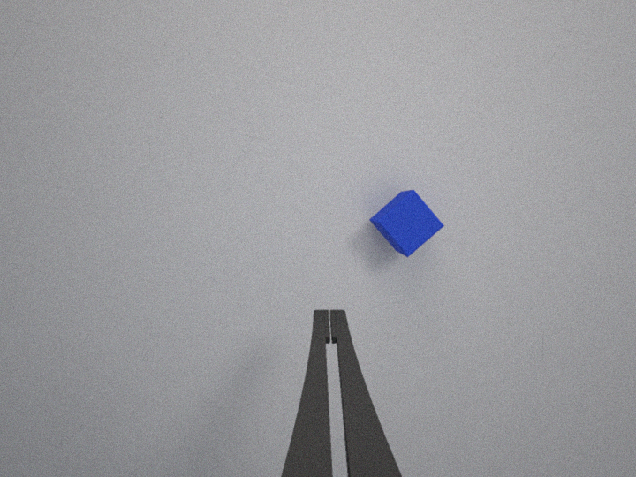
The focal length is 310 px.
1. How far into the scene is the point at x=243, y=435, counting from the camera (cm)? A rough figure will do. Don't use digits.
Twenty-five centimetres
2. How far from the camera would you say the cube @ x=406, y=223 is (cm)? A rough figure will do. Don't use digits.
Twenty centimetres
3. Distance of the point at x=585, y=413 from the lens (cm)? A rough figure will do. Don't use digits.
Twenty-five centimetres
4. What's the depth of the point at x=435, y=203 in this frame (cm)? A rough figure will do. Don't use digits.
Twenty-three centimetres
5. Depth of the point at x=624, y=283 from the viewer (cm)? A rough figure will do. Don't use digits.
Twenty-four centimetres
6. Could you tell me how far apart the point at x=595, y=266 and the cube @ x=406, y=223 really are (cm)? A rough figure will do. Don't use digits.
Sixteen centimetres
